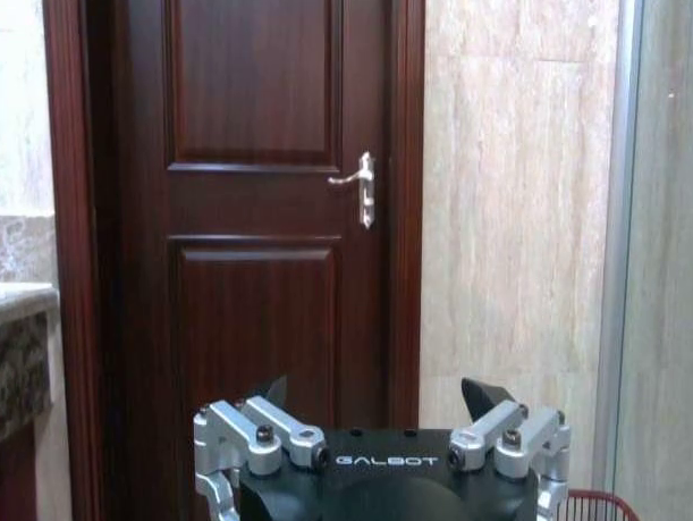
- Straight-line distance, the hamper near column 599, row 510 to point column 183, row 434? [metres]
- Approx. 1.013 metres.
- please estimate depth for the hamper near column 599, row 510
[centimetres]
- Approx. 81.7 centimetres.
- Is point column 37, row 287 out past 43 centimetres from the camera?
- Yep.
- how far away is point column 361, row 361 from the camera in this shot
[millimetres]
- Approx. 966 millimetres.
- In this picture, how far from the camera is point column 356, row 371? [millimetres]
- Approx. 967 millimetres.
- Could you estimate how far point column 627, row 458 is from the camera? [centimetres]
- Approx. 83.9 centimetres.
